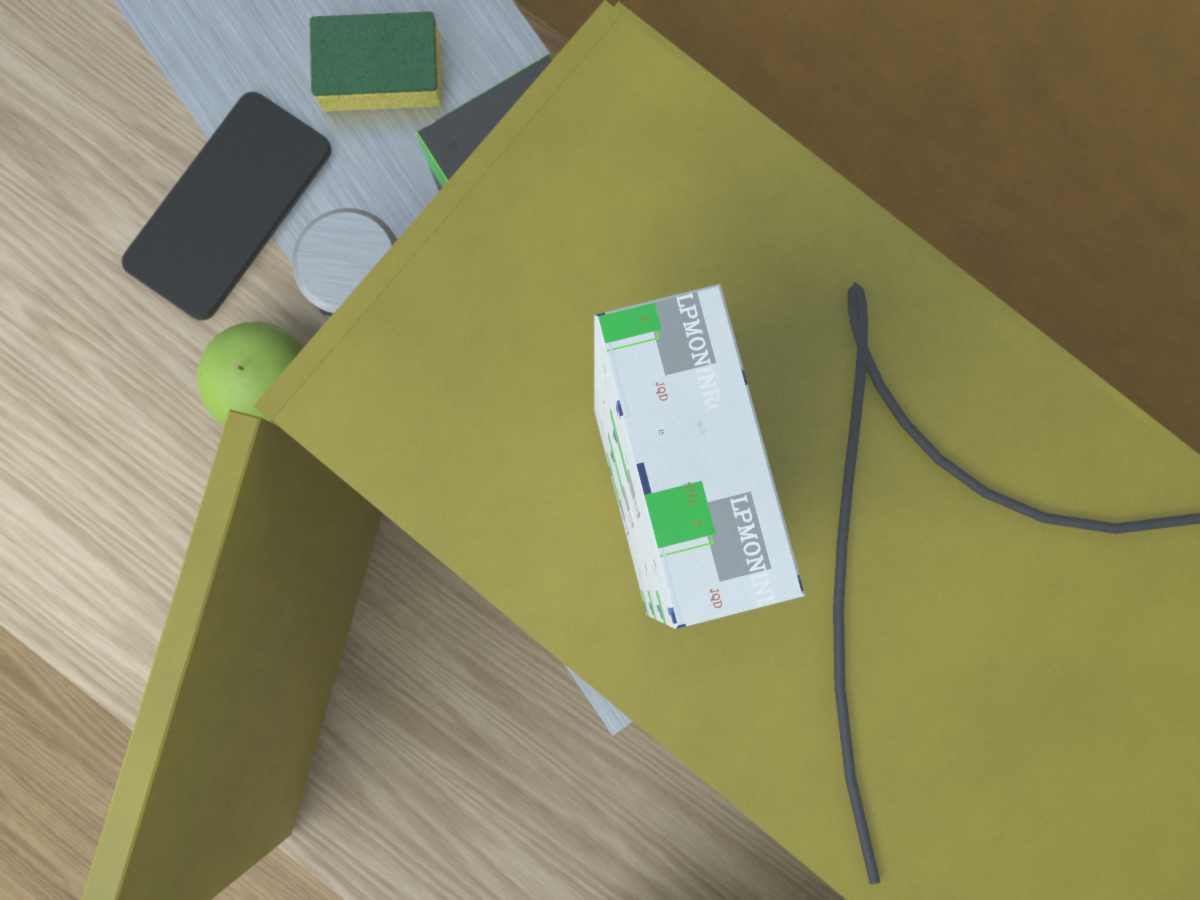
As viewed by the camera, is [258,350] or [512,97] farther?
[258,350]

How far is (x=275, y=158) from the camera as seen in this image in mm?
841

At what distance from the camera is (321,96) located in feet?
2.715

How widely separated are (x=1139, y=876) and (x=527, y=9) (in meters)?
1.543

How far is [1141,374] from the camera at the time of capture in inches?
57.31

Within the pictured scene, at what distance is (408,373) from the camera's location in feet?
1.651

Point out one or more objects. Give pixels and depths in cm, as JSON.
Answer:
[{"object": "sponge", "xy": [375, 61], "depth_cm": 82.3}]

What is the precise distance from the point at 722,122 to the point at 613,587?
8.11 inches

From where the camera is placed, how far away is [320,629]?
0.719 m

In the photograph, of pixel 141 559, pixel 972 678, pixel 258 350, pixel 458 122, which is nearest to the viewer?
pixel 972 678

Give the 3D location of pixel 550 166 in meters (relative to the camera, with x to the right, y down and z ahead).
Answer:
(-0.021, -0.122, 0.514)

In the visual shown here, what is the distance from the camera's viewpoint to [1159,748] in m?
0.486

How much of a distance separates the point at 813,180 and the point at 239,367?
0.404m

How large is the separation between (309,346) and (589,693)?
38.6 centimetres

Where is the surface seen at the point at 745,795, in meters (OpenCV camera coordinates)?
(0.059, 0.140, 0.484)

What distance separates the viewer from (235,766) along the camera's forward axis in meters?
0.606

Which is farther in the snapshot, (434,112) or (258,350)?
(434,112)

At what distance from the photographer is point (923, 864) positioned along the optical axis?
0.481 m
